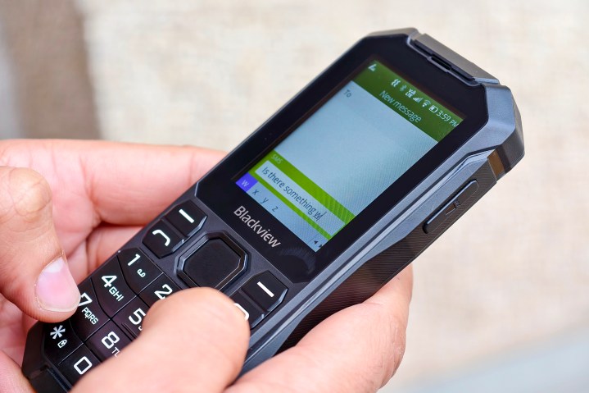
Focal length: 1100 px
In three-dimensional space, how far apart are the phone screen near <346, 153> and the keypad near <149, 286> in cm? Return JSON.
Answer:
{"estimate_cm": 6.1}
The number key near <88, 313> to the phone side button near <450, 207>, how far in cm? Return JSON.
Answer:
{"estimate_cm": 9.5}
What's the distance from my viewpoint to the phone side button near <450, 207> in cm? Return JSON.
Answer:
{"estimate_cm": 26.5}
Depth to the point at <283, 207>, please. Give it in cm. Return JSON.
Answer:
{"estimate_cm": 28.2}
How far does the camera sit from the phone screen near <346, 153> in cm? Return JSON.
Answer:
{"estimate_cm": 28.4}
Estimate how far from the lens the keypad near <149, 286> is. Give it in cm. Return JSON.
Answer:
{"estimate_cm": 27.6}
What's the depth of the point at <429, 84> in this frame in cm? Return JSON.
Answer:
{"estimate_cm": 28.5}
